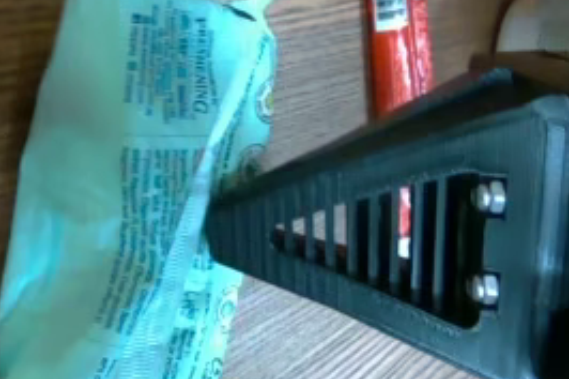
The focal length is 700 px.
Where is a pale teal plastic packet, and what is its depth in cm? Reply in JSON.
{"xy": [148, 135], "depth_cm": 14.5}
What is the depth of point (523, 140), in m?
0.136
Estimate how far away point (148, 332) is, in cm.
15.7
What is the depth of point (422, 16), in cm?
26.1
